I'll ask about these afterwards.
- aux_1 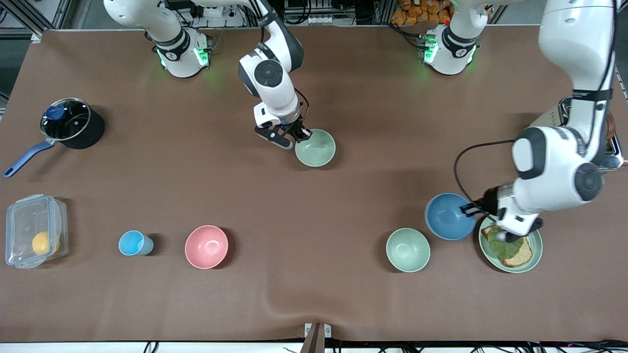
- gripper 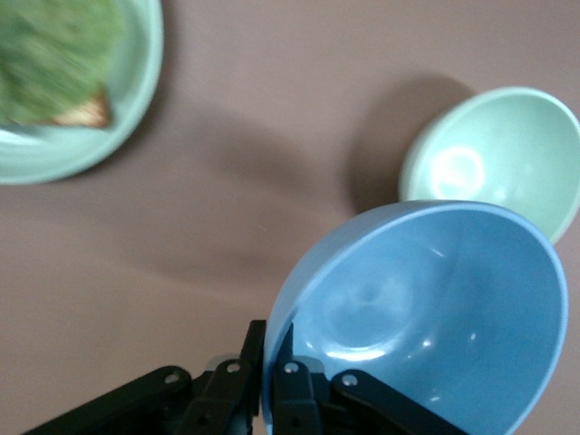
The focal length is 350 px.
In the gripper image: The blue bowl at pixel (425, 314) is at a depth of 20 centimetres.
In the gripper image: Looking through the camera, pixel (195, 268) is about 29 centimetres away.
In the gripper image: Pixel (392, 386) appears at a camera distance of 19 centimetres.
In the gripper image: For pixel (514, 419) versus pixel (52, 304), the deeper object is pixel (52, 304).
